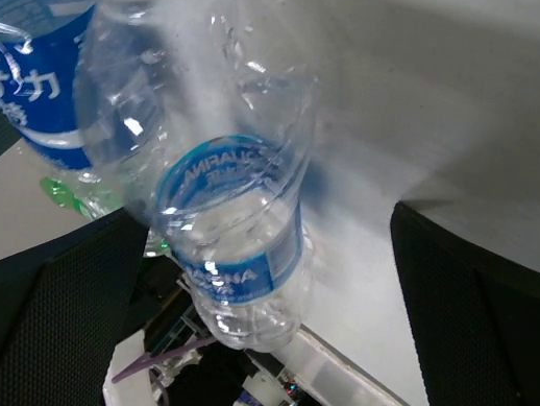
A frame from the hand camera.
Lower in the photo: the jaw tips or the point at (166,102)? The jaw tips are lower in the photo.
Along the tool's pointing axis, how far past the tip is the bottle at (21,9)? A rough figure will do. Around 4 centimeters to go.
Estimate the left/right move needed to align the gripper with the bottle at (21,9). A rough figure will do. Estimate: 8 centimeters left.
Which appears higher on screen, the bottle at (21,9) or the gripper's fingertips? The bottle at (21,9) is higher in the frame.
